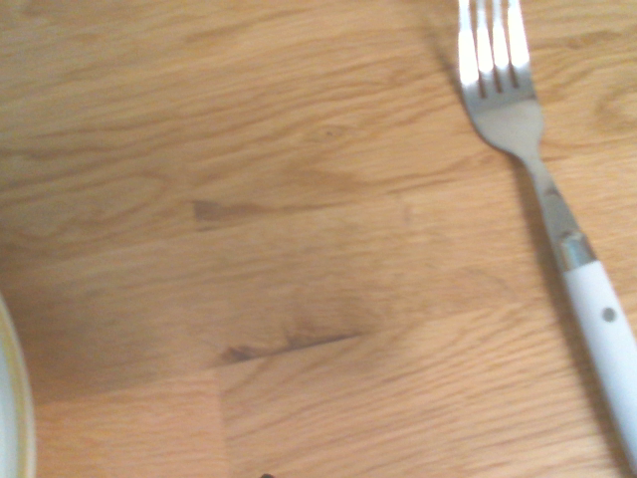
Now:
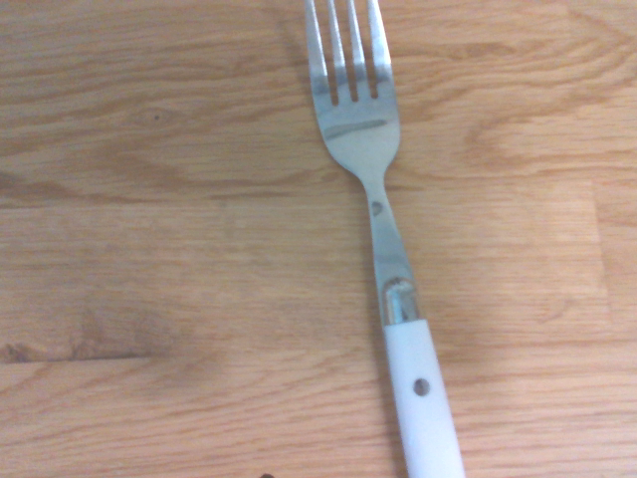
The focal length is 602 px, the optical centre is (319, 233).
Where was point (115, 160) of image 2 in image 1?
[296, 173]
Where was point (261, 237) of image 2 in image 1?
[436, 219]
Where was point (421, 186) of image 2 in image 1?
[562, 154]
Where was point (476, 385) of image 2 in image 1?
out of view
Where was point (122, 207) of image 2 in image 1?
[311, 212]
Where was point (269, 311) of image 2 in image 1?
[458, 280]
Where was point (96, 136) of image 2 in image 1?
[274, 156]
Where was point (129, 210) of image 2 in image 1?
[317, 214]
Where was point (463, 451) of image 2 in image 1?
out of view
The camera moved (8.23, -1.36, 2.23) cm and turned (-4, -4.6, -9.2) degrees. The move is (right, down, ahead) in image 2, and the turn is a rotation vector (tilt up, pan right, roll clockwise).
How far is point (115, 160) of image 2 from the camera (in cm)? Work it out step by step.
Same point in image 1: (296, 173)
Lens distortion: small
Without the rotation = (296, 173) rotated by (4, 4.6, 9.2) degrees = (358, 131)
Shift in x = 358 − 115 = 243 px
Pixels from centre = 358 − 319 = 39 px
Depth = (focal length × move right − pixels from centre × move ahead) / shift = (602 × 8.23 − 39 × 2.23) / 243 = (4954.46 − 86.97) / 243 = 4867.49 / 243 = 20.0 cm
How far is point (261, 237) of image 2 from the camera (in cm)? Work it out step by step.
Same point in image 1: (436, 219)
Lens distortion: small
Without the rotation = (436, 219) rotated by (4, 4.6, 9.2) degrees = (491, 200)
Shift in x = 491 − 261 = 230 px
Pixels from centre = 491 − 319 = 172 px
Depth = (focal length × move right − pixels from centre × move ahead) / shift = (602 × 8.23 − 172 × 2.23) / 230 = (4954.46 − 383.56) / 230 = 4570.9 / 230 = 19.9 cm
